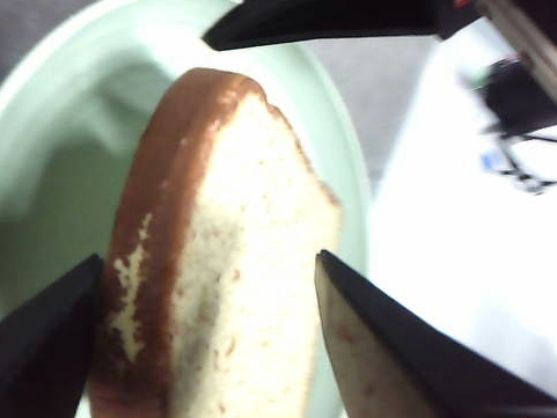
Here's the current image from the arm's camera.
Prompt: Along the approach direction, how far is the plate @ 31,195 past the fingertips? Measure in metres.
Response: around 0.048 metres

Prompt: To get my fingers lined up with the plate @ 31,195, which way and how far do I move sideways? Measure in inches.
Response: 2.3 inches to the left

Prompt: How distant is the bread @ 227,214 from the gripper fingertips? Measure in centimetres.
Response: around 1.5 centimetres

